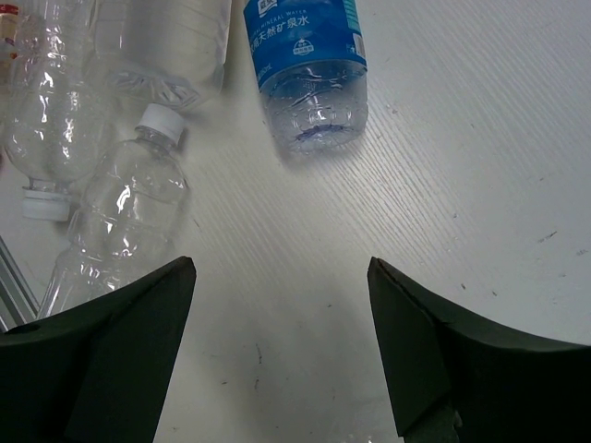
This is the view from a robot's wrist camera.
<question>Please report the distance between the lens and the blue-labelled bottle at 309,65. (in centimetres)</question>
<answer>About 23.0 cm from the camera.</answer>
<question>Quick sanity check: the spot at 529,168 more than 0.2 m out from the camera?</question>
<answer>Yep.</answer>
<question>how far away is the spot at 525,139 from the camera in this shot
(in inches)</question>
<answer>That's 10.3 in.</answer>
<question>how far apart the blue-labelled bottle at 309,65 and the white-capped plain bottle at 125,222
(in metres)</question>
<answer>That's roughly 0.174 m.</answer>
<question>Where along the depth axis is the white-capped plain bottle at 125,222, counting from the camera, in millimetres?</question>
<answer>269 mm from the camera.</answer>
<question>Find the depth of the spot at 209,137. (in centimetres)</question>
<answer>Depth: 29.3 cm.</answer>
